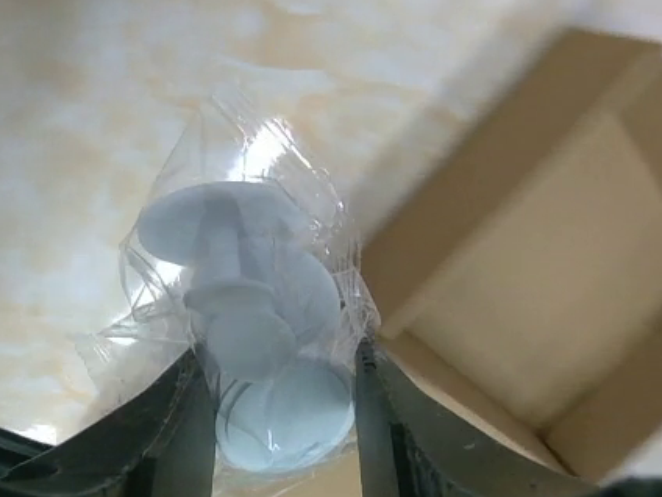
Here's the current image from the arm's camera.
- Figure out whether the cardboard at column 572, row 275 lies left or right of the hand. Tell me briefly.
- Right!
- If we only count the gripper's forward direction, how far is the cardboard at column 572, row 275 from the fingertips? Tell me briefly.
- The cardboard at column 572, row 275: 0.187 m.
